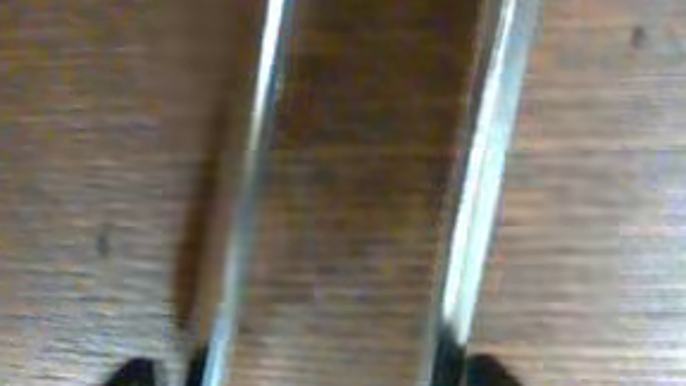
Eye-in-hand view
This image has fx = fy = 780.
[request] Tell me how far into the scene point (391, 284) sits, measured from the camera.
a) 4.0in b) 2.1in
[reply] a)
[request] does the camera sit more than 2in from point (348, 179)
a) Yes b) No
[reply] a)
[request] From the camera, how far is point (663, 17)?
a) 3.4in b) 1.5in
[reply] a)
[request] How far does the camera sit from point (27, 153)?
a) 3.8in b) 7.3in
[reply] a)
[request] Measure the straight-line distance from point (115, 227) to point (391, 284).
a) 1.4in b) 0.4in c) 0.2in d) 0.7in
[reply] a)
